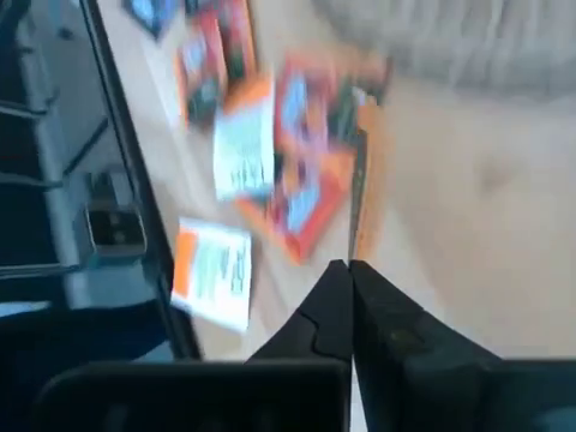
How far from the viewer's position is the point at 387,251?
213mm

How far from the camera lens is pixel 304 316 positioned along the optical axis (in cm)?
7.0

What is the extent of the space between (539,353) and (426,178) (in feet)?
0.321

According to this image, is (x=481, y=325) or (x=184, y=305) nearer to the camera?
(x=481, y=325)

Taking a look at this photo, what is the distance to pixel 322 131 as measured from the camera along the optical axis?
24.3 cm

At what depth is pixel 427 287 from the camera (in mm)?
197

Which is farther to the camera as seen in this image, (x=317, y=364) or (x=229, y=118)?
(x=229, y=118)

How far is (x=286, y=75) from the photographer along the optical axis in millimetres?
263

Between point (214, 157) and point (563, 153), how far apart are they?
0.750 ft

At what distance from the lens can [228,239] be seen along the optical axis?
0.284m

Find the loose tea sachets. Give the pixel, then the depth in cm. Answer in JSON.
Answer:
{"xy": [283, 132], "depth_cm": 25.8}

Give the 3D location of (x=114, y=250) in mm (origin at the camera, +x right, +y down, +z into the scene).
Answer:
(-134, 27, 312)

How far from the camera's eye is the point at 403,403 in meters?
0.063

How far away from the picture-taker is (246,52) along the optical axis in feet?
0.935

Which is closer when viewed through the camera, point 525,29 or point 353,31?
point 525,29

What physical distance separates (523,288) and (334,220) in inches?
4.25

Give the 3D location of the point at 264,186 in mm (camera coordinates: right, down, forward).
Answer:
(-15, -20, 266)

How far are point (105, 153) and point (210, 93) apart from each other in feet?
0.549

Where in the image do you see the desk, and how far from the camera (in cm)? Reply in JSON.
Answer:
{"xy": [559, 217], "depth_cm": 16.3}
